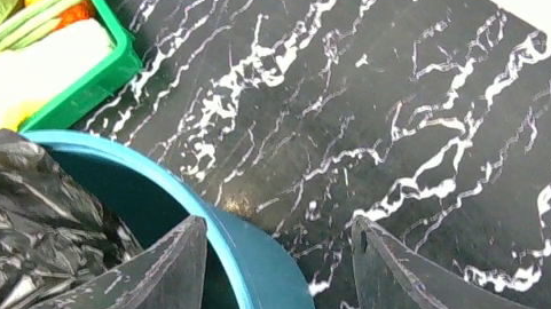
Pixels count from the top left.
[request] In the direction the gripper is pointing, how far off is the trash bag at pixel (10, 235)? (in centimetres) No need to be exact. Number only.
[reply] 3
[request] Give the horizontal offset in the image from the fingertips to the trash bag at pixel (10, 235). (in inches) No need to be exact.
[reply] 5 left
